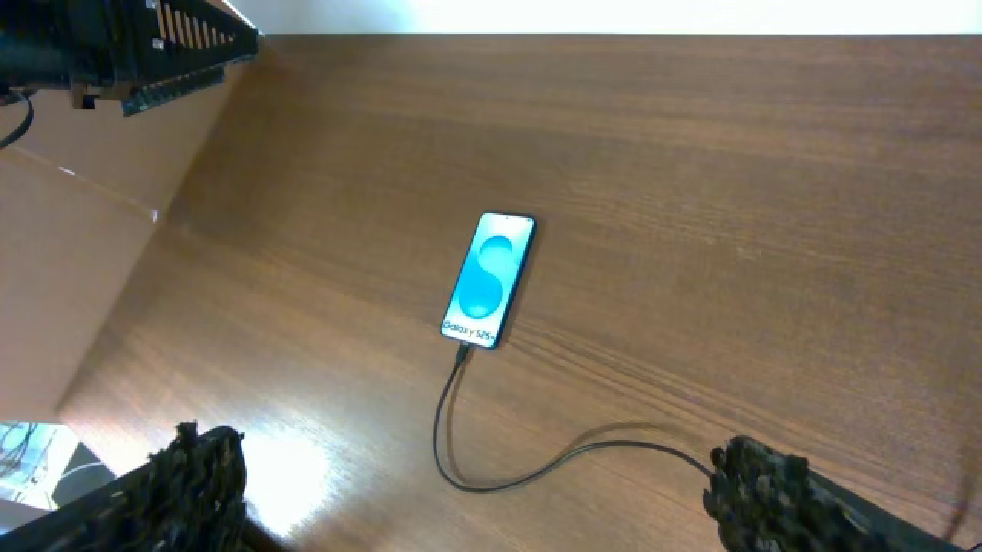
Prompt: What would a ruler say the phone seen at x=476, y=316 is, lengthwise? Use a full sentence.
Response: In real life, the phone seen at x=476, y=316 is about 6.2 in long.

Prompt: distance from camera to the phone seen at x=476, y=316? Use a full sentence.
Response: In camera coordinates, the phone seen at x=476, y=316 has a depth of 22.1 in.

